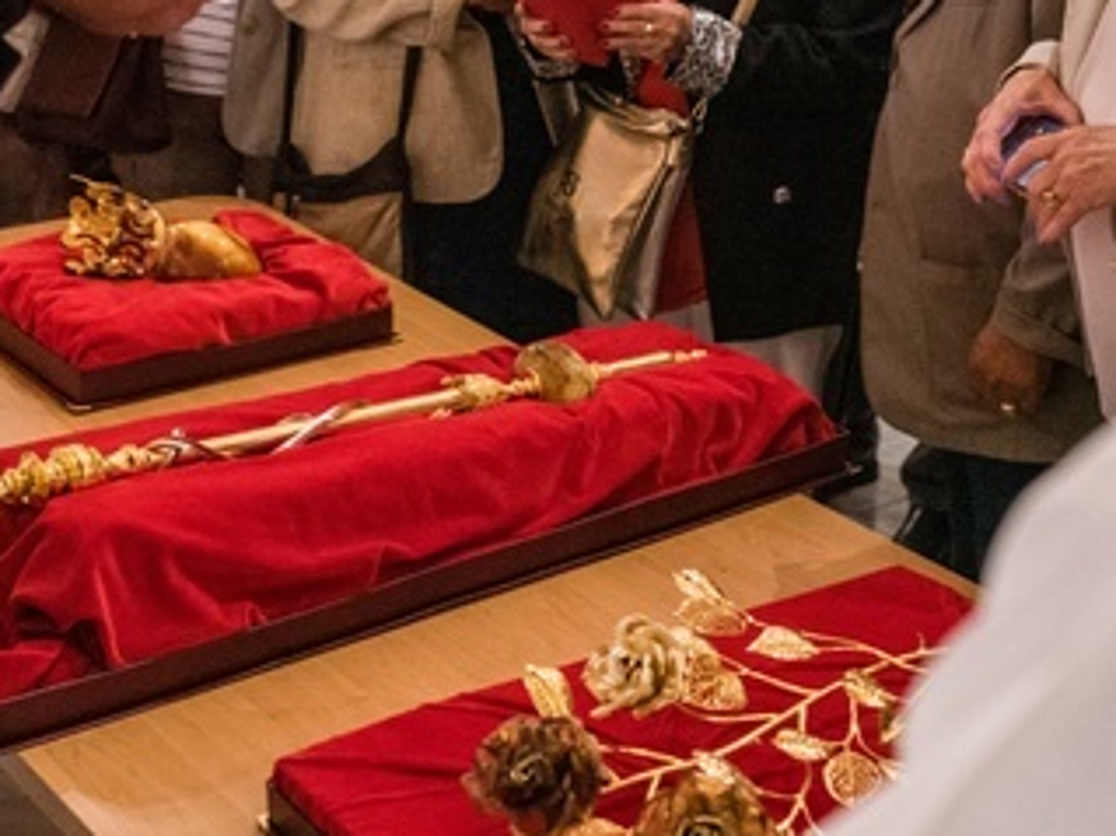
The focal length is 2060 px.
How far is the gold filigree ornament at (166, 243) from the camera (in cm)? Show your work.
Edges: (62, 229), (260, 261)
Physical size ≈ 28.5 cm
Size in pixels = sqrt((260 - 62)^2 + (261 - 229)^2) = 201 px
Distance = focal length * physical size / size in pixels = 2060 * 28.5 / 201 = 292.1 cm
